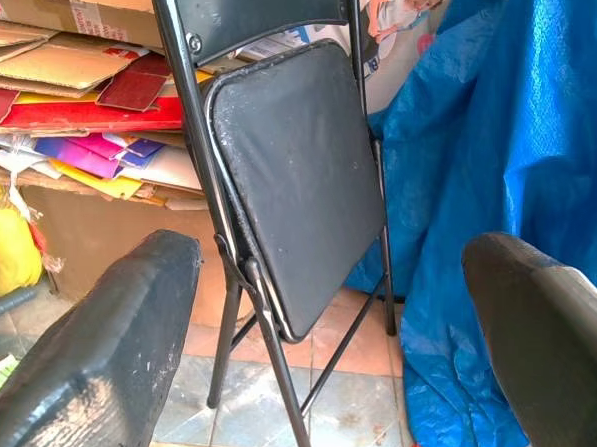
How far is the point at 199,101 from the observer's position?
413 mm

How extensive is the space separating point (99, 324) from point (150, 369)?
15 mm

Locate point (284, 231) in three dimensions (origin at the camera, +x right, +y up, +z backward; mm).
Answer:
(-19, -11, -541)

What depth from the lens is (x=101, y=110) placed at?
49.6 cm

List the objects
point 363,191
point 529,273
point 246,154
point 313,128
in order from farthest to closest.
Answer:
point 363,191, point 313,128, point 246,154, point 529,273

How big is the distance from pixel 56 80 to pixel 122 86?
0.07 meters

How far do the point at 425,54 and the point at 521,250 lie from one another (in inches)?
27.18

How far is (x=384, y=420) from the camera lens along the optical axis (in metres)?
0.83

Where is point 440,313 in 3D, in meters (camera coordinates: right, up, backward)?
(0.281, -0.178, -0.799)

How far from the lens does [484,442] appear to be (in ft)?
2.52

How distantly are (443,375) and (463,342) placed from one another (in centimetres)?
9.5

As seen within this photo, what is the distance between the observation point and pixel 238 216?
0.48 meters

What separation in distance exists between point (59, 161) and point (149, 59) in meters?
0.19

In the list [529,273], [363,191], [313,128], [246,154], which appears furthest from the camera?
[363,191]

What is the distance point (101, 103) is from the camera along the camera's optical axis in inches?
19.37

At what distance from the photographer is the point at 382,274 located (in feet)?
2.99

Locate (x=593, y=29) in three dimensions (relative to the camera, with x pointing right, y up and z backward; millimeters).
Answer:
(363, 239, -495)

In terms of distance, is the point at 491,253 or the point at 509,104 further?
the point at 509,104

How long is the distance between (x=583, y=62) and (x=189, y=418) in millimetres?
850

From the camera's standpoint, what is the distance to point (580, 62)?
513 mm

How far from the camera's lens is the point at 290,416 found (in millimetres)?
642

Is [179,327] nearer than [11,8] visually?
Yes
